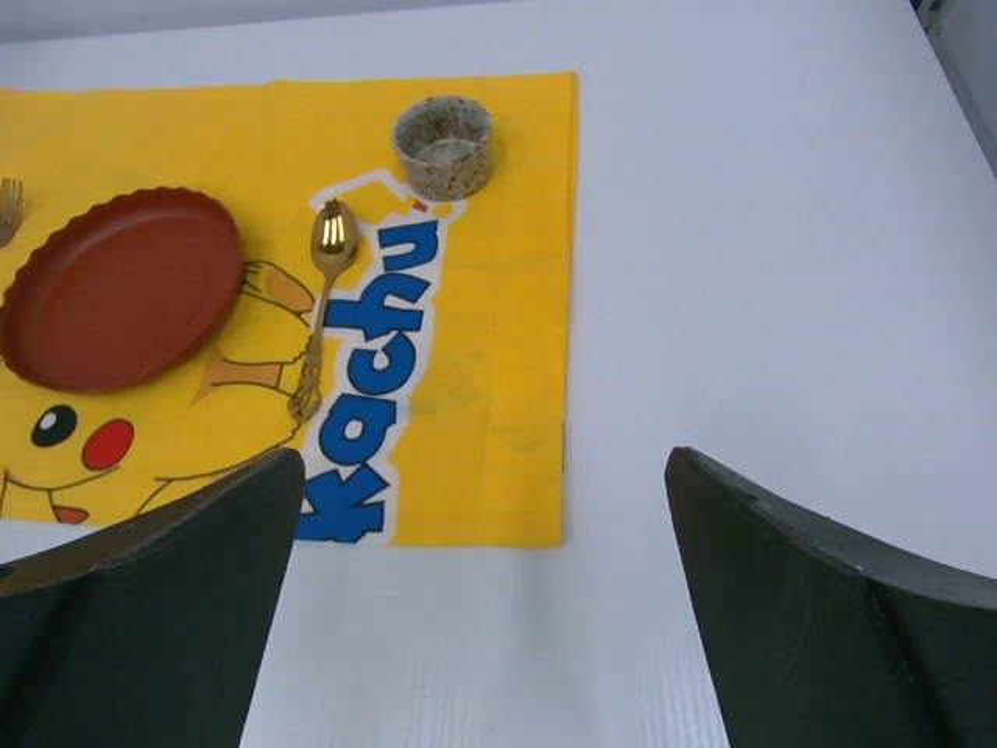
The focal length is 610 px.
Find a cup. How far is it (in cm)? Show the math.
Pixel: (444, 147)
Edge pixels: (440, 95), (445, 201)
Apparent span = √((445 − 440)² + (201 − 95)²) = 106 px
True span ≈ 7.8 cm
Depth = focal length × true span ÷ apparent span = 610 × 7.8 ÷ 106 = 44.9 cm
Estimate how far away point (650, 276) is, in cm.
39.6
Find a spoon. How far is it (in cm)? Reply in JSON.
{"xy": [320, 304], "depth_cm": 40.9}
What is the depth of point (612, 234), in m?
0.41
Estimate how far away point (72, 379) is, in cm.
39.8
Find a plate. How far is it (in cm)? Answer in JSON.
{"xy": [122, 289], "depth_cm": 43.3}
